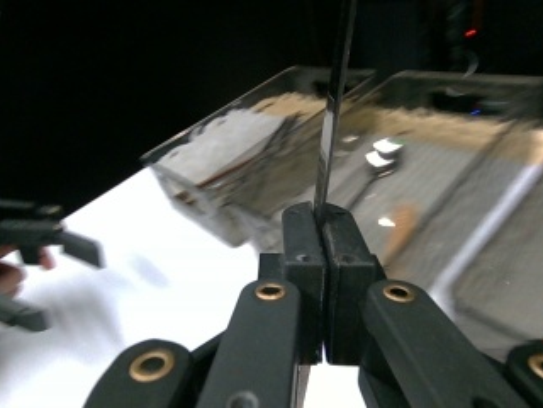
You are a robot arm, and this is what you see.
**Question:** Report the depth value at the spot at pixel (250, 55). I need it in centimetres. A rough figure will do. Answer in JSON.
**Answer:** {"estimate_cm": 132}

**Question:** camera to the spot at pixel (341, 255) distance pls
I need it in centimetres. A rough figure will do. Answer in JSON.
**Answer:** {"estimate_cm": 8}

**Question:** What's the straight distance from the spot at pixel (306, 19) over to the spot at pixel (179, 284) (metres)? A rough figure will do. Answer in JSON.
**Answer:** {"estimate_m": 1.35}

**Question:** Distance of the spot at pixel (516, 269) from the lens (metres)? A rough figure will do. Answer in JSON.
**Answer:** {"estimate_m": 0.27}

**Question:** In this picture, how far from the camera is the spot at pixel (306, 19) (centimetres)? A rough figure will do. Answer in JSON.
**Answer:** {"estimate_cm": 143}

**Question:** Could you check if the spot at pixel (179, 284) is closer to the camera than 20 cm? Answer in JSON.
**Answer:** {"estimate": false}

